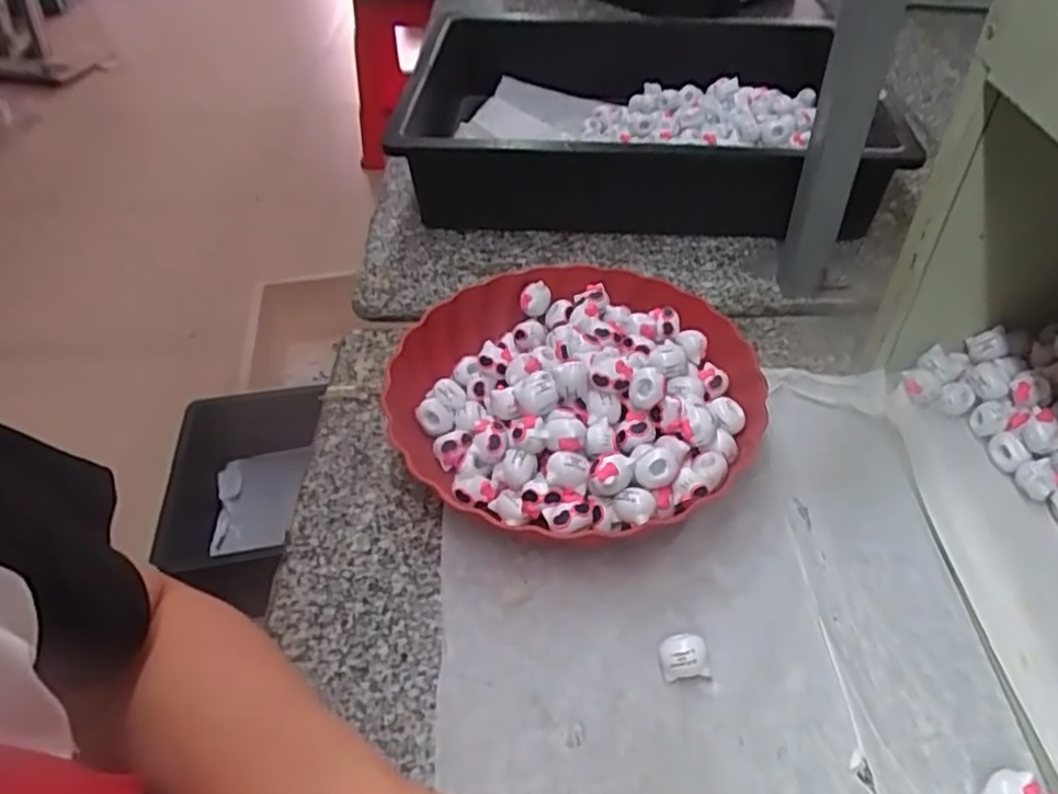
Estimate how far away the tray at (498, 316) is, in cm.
49.5
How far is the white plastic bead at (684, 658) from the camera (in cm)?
38.1
